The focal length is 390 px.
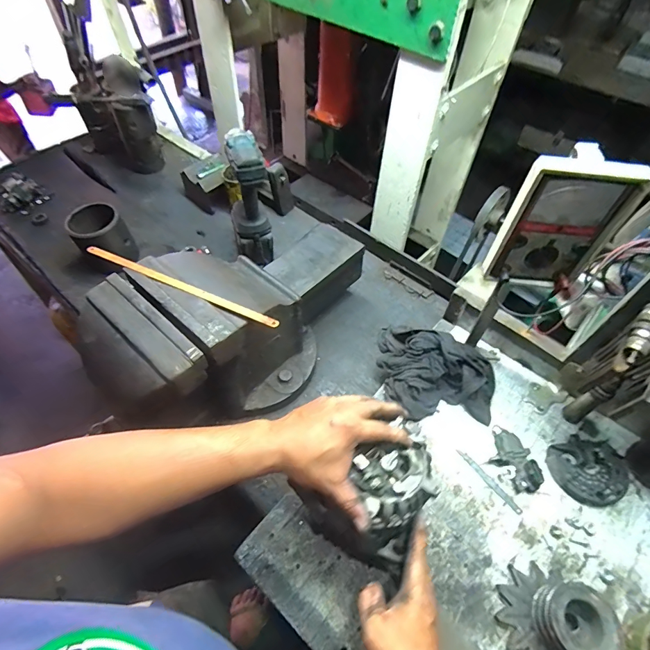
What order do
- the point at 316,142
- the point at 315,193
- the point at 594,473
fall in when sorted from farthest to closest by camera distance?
the point at 316,142, the point at 315,193, the point at 594,473

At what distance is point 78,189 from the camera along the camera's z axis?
41.73 inches

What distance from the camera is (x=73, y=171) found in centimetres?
106.9

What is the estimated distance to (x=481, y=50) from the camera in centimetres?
94.3

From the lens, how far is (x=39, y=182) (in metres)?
1.05

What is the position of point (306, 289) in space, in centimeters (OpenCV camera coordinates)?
(-3.3, -6.5, 70.2)

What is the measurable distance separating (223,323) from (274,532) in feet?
1.08

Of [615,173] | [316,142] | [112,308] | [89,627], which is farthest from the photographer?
[316,142]

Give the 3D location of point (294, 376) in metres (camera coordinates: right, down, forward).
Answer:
(-0.057, 0.095, 0.713)

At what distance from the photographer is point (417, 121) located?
0.82 metres

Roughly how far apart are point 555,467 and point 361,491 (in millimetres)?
380

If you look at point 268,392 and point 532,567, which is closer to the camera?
point 532,567

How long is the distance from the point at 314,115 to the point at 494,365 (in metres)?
0.88

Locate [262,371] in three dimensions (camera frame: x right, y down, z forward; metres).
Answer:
(-0.112, 0.082, 0.687)

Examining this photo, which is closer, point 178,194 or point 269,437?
point 269,437

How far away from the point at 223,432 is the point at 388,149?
75.0 centimetres

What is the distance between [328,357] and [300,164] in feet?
3.89

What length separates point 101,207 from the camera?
2.760ft

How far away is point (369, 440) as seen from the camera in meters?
0.45

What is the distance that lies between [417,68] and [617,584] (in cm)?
92.1

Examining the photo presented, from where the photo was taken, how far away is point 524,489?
0.61 m

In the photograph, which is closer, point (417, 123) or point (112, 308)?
point (112, 308)

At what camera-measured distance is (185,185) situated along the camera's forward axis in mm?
1046
